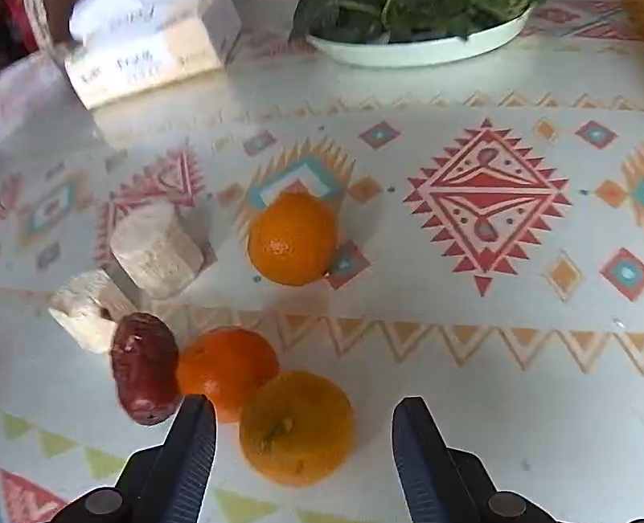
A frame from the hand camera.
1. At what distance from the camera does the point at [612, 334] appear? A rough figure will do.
I'd estimate 6 in.
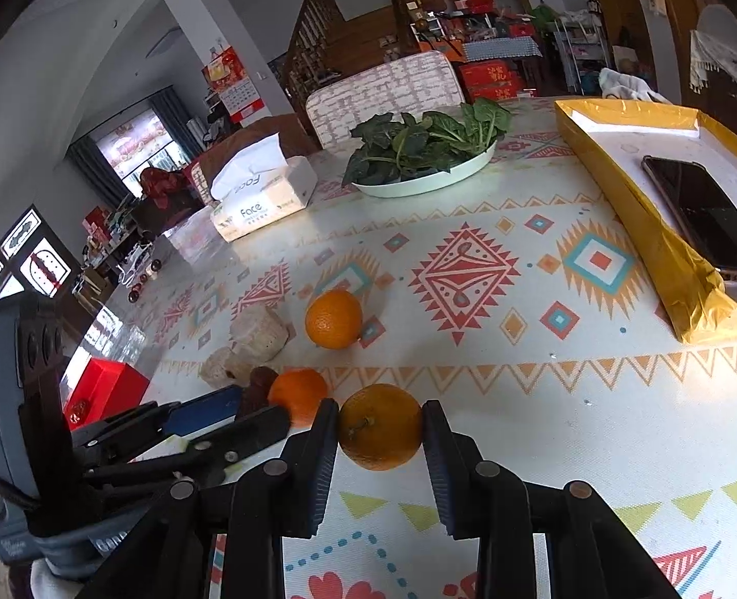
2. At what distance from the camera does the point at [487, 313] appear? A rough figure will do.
I'd estimate 7 in.
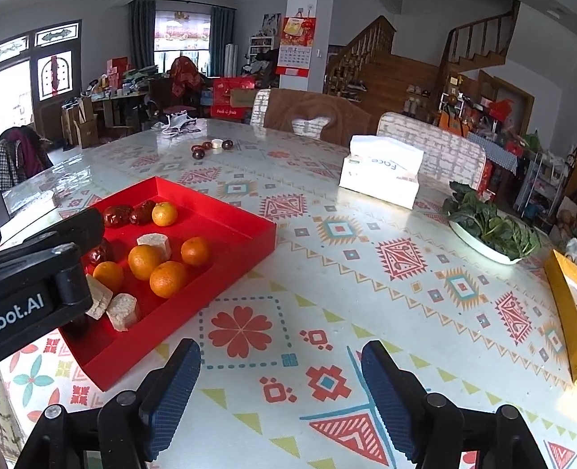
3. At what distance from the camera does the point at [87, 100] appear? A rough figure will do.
I'd estimate 118 in.
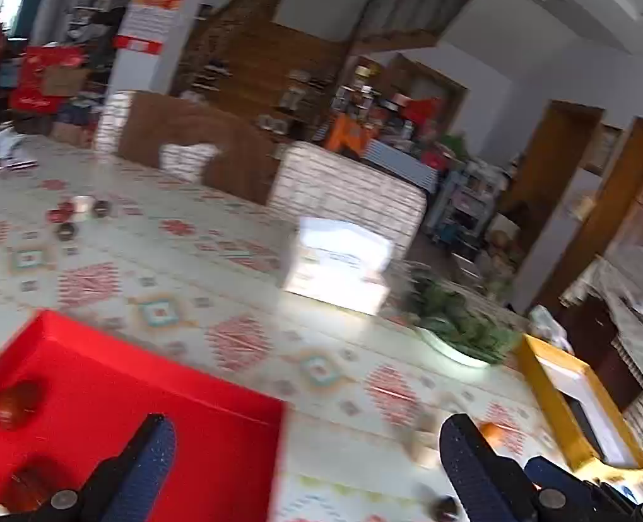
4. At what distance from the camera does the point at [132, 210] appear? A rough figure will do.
I'd estimate 22 in.
